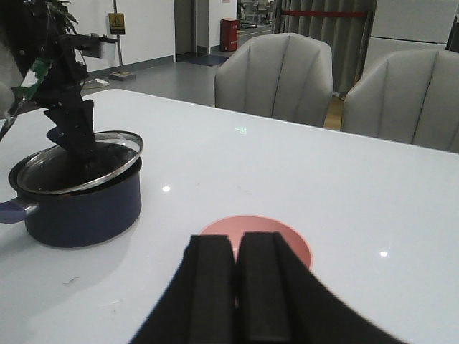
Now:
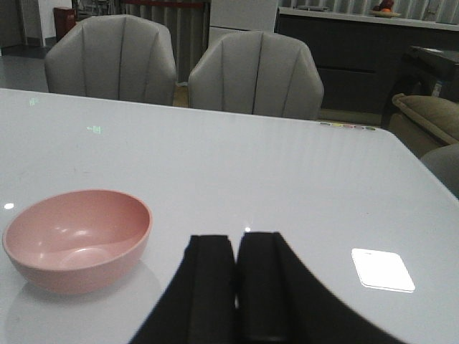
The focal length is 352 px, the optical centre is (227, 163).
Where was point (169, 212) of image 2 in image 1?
[322, 246]
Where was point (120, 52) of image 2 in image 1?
[280, 69]
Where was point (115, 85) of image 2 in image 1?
[271, 100]
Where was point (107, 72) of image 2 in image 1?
[266, 87]
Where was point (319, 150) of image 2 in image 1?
out of view
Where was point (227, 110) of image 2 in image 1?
[383, 133]
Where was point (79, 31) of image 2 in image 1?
[246, 49]
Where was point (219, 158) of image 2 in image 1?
[375, 194]
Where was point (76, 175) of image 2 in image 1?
[239, 193]
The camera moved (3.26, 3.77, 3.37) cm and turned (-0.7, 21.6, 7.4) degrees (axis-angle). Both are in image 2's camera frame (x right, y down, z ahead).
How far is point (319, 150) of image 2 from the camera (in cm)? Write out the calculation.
Same point in image 1: out of view, so can't triangulate
Estimated depth ≈ 73.2 cm
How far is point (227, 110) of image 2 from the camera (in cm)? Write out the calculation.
Same point in image 1: (383, 133)
Lens distortion: small
Corrected for the turn = (383, 133) rotated by (0.7, -21.6, -7.4) degrees = (237, 121)
Parallax in y = 121 - 110 = 11 px
Pixels from centre = 121 - 163 = -42 px
Depth = (focal length * move down - pixels from centre * move ahead) / parallax = (352 * 3.77 - (-42) * 3.37) / 11 = (1327.04 - (-141.54)) / 11 = 1468.58 / 11 = 133.5 cm
